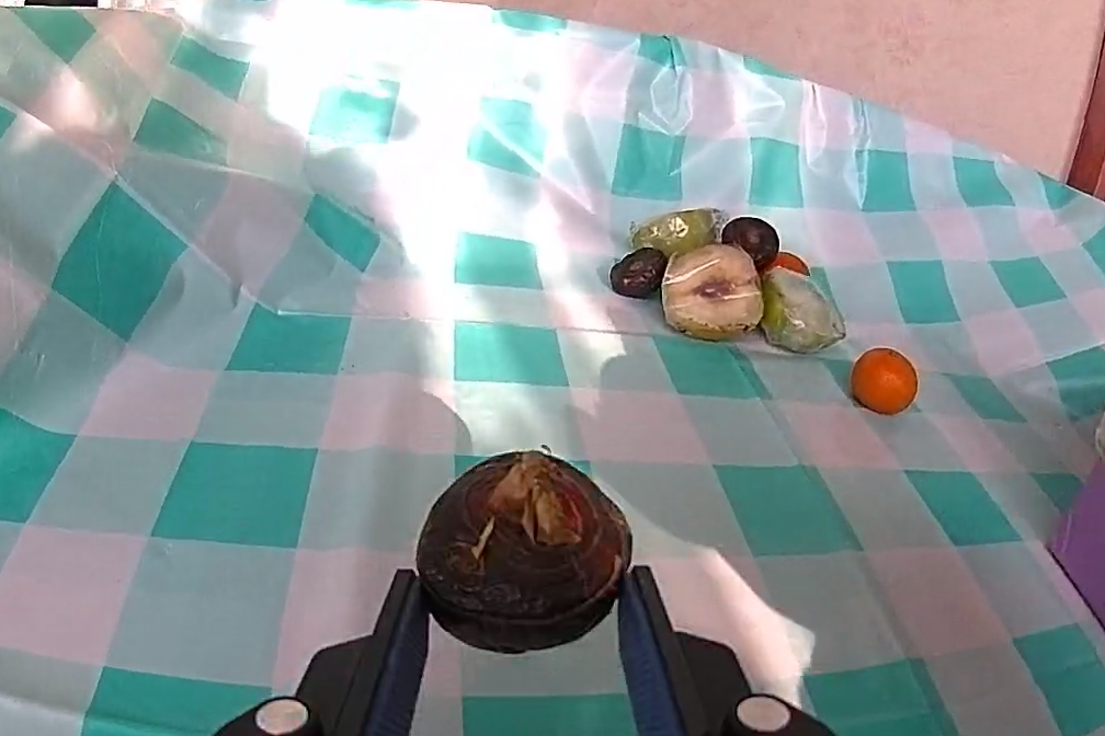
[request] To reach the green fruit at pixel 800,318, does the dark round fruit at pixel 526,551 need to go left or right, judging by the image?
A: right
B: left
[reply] A: right
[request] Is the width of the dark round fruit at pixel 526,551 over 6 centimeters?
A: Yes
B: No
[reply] B: No
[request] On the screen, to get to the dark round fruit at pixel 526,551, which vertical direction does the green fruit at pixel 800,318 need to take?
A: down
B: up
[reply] A: down
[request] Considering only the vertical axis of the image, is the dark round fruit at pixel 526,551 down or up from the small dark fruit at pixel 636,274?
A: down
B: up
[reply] A: down
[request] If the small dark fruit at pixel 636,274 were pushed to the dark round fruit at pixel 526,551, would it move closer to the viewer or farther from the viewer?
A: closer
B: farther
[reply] A: closer
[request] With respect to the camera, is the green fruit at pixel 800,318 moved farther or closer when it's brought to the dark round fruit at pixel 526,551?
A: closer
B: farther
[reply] A: closer
